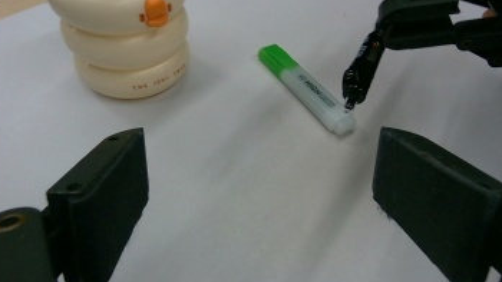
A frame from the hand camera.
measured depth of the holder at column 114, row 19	21 centimeters.
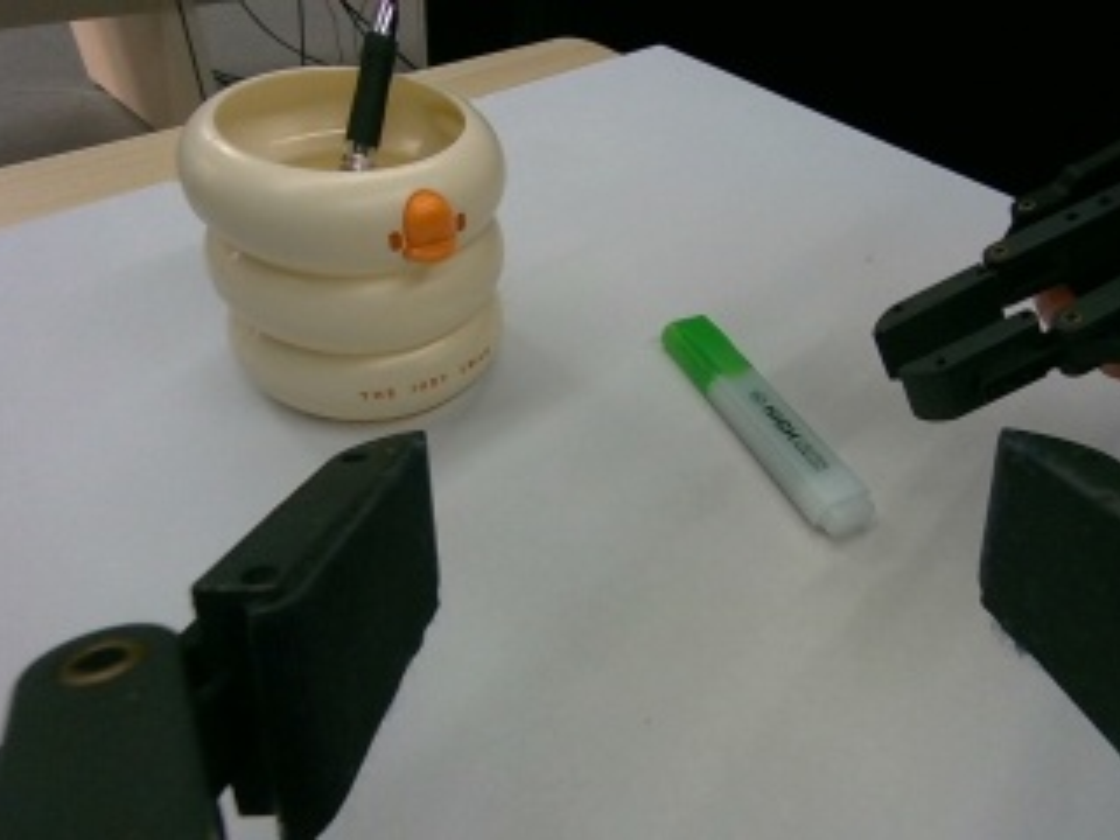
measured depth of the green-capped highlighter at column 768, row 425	30 centimeters.
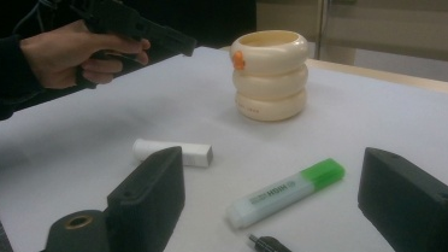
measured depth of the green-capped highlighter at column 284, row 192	23 centimeters.
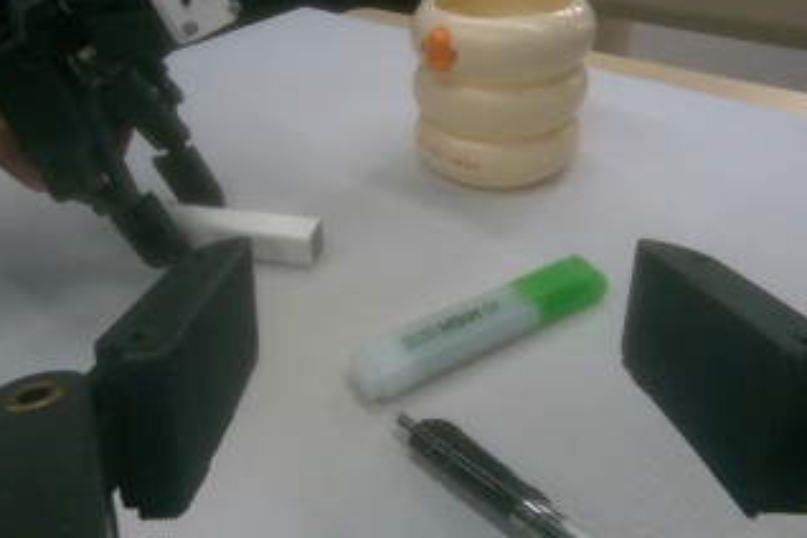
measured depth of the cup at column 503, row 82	29 centimeters.
